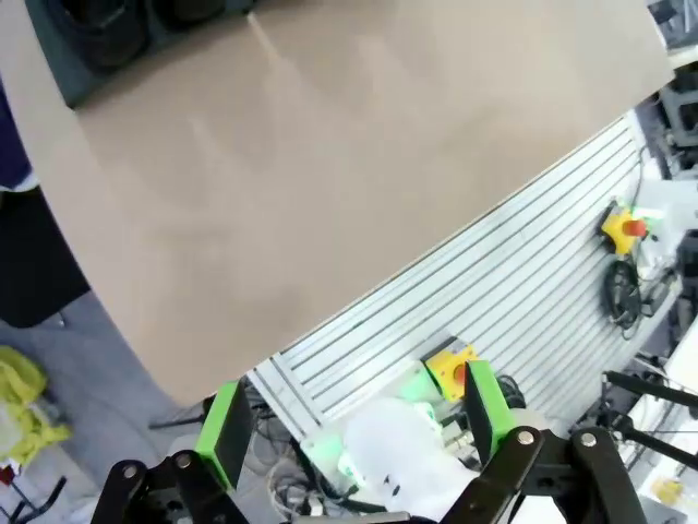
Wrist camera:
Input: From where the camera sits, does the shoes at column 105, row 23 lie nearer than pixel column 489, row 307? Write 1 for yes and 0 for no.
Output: 1
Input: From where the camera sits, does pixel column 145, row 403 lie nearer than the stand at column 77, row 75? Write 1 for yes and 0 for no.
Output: 0
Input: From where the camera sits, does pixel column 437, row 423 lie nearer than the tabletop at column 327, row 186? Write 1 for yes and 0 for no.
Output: 0
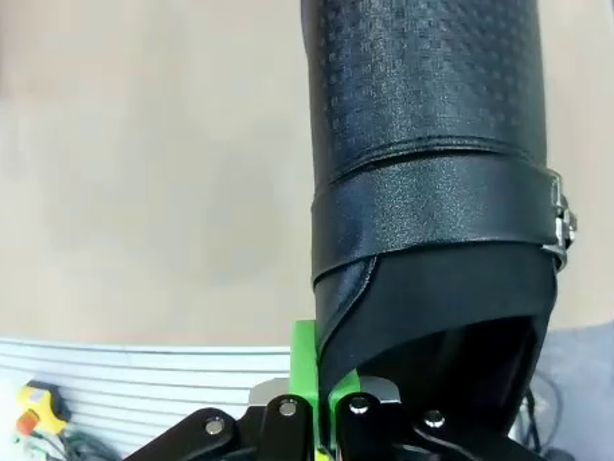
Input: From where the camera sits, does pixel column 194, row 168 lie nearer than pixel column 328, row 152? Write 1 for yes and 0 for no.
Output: 0
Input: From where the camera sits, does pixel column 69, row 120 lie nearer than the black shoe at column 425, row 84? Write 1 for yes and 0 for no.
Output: 0
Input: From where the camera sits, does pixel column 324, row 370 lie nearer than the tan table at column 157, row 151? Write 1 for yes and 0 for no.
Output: 1
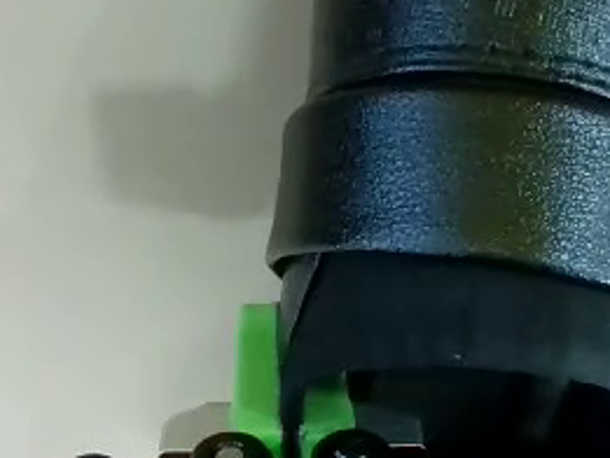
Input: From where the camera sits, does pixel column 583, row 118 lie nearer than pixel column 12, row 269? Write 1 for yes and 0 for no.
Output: 1
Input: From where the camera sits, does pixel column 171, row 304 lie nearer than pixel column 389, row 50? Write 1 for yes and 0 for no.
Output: 0
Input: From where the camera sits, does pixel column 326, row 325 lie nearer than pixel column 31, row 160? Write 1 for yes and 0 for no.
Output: 1
